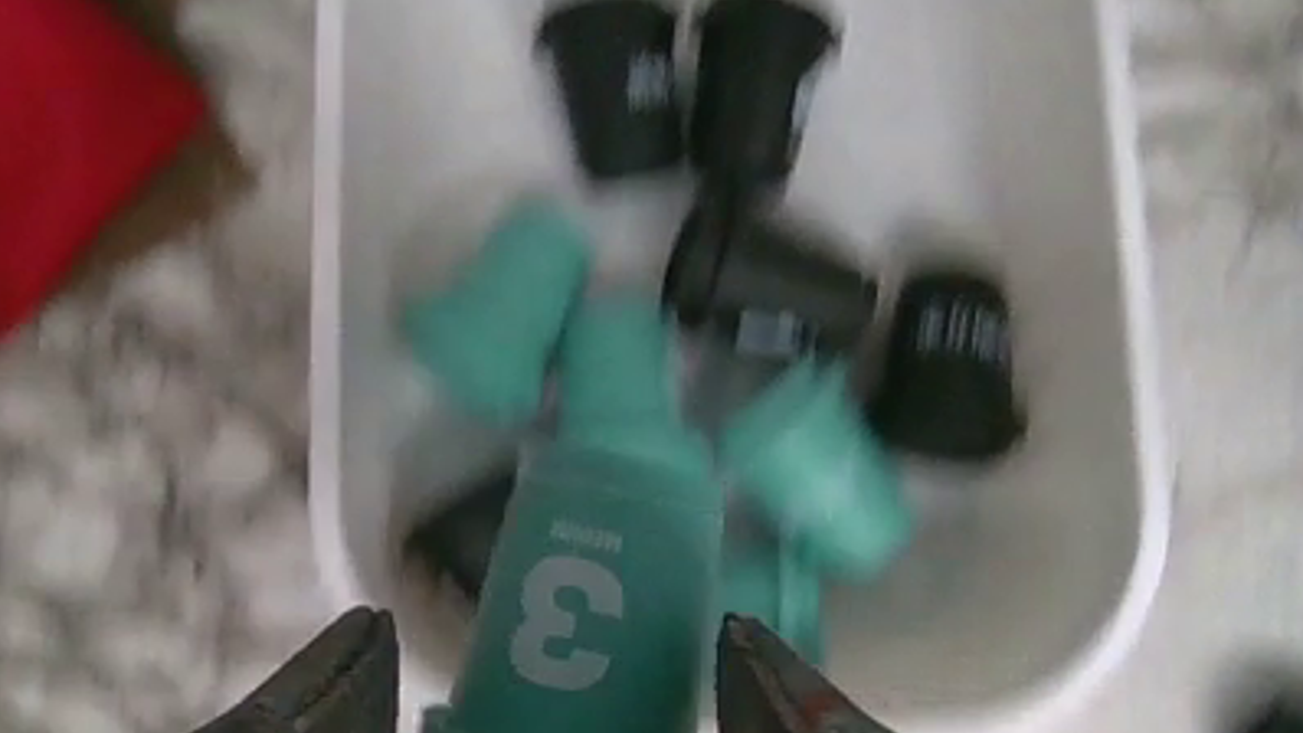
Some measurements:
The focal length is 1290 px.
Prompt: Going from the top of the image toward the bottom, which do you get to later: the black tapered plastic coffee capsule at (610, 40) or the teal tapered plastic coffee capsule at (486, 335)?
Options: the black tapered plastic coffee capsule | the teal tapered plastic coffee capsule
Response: the teal tapered plastic coffee capsule

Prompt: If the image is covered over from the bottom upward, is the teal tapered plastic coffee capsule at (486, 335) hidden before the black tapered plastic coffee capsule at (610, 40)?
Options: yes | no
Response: yes

